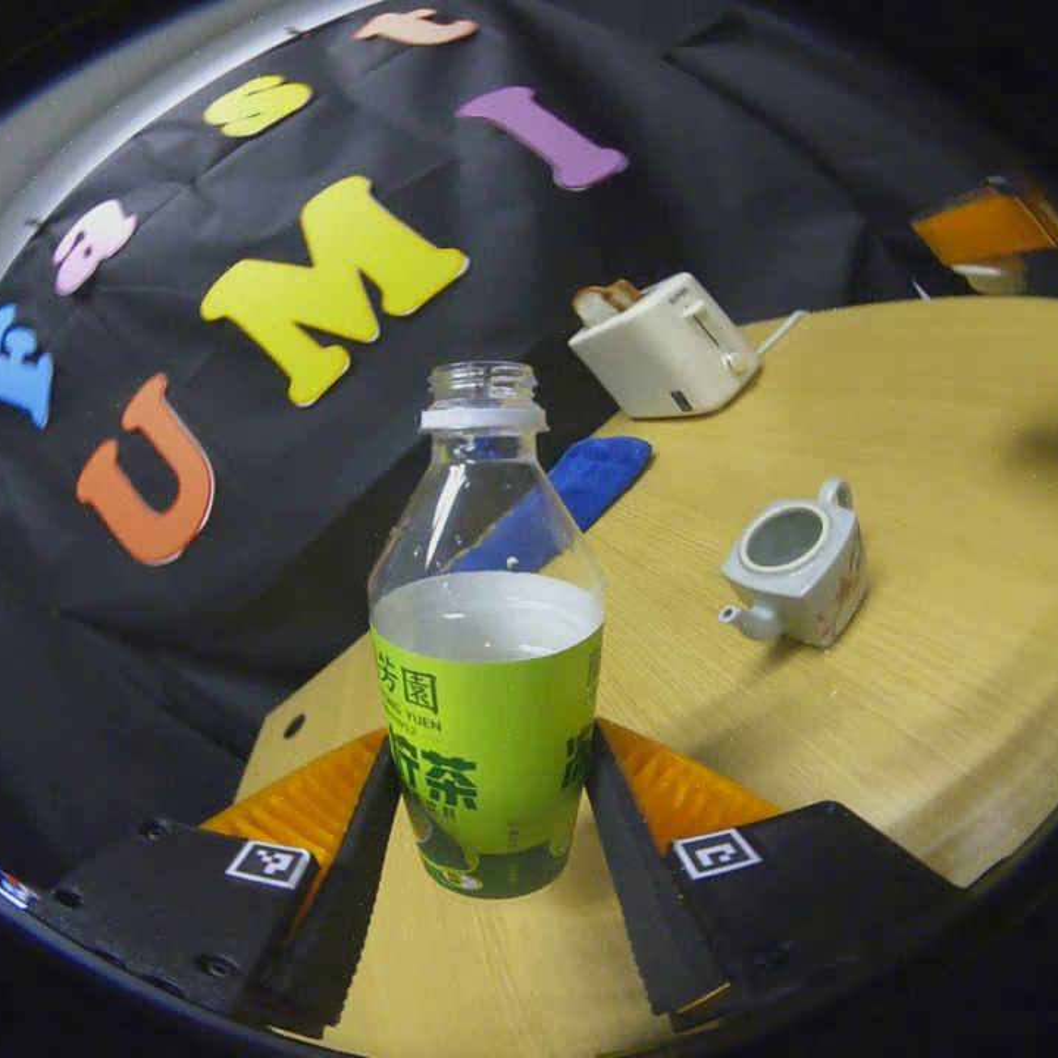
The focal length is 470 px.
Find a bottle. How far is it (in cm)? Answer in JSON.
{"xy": [487, 575], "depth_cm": 9.3}
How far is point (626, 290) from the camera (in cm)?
45.6
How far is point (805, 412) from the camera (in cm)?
33.7
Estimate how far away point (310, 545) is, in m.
0.655
